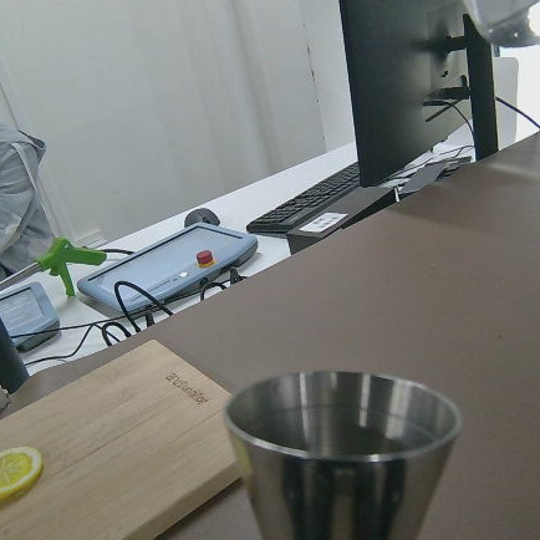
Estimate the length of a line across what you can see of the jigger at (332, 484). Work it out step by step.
Real size ~ 3.6 cm
Endpoints: (245, 484), (438, 484)
Apparent size = 438 - 245 = 193 px
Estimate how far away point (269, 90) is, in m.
2.471
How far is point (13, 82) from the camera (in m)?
2.255
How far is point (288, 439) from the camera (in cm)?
13.1
